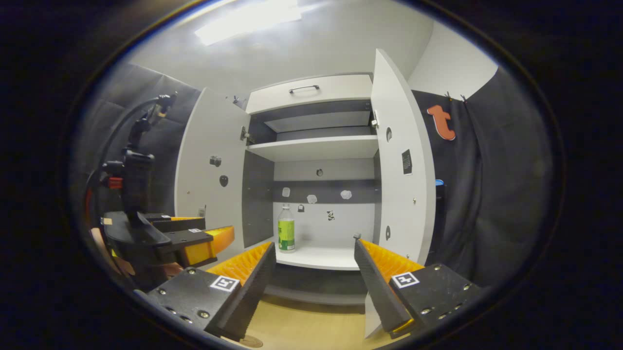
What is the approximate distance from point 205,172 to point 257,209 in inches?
13.09

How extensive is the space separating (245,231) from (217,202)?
0.201 meters

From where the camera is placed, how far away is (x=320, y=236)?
718 millimetres

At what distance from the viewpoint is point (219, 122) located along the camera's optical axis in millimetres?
400

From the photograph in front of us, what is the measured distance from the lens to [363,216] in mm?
677

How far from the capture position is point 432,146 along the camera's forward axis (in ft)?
2.269

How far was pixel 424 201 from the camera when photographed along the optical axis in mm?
165

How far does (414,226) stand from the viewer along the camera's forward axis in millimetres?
184

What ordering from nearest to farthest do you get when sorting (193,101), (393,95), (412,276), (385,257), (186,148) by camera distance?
(412,276)
(385,257)
(393,95)
(186,148)
(193,101)

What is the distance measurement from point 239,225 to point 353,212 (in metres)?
0.496

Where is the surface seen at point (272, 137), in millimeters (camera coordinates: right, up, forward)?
(-212, 248, 786)

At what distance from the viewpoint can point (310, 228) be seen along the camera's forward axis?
735mm

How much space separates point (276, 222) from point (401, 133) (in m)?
0.741

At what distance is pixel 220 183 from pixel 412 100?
20.78 inches

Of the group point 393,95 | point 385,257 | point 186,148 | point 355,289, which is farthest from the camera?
point 355,289

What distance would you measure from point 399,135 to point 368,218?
20.79 inches

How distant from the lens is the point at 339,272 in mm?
662

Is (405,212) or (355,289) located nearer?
(405,212)

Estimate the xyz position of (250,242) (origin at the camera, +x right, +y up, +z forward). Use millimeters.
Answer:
(-257, -303, 563)

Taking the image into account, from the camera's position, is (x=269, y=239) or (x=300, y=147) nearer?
(x=300, y=147)

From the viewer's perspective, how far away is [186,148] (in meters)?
0.292

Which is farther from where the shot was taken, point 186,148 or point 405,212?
point 186,148

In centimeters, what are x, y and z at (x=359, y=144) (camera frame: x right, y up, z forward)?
(16.6, 13.5, 51.4)
